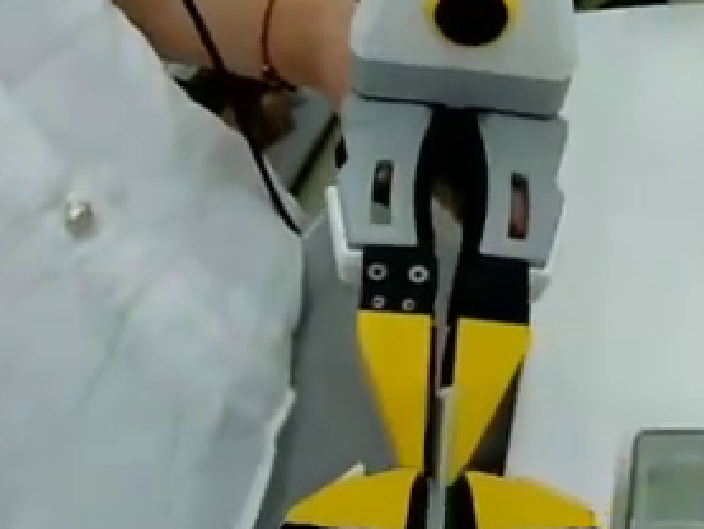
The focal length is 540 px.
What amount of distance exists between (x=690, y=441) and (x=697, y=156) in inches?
11.54

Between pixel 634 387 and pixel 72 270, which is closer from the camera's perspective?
pixel 72 270

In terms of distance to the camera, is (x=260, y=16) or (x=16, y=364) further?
(x=260, y=16)

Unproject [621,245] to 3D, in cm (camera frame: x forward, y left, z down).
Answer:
(38.7, -21.2, -1.3)

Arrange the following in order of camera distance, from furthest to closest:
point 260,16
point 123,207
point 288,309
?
point 260,16, point 288,309, point 123,207

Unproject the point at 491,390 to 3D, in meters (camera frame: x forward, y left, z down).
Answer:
(0.152, -0.040, 0.038)

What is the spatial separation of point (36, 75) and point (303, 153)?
187.7 centimetres

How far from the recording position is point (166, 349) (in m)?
0.20

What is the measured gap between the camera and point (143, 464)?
0.19 metres

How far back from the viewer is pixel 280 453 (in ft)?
0.86

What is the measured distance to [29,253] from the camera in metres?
0.16

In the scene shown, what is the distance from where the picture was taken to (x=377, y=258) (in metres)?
0.17

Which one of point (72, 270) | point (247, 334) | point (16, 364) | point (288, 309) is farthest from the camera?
point (288, 309)

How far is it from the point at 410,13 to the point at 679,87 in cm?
47.6

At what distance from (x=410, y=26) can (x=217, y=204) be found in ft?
0.43

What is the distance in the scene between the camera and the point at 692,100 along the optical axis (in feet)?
1.49

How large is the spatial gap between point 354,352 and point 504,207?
16.9 cm

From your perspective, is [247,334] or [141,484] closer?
[141,484]

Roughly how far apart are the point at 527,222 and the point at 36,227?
0.17 meters

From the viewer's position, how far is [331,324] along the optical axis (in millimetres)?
308

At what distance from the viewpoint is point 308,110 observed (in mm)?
2140

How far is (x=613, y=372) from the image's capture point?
1.065 feet

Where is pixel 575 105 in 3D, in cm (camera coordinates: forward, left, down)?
(52.6, -23.8, -17.2)
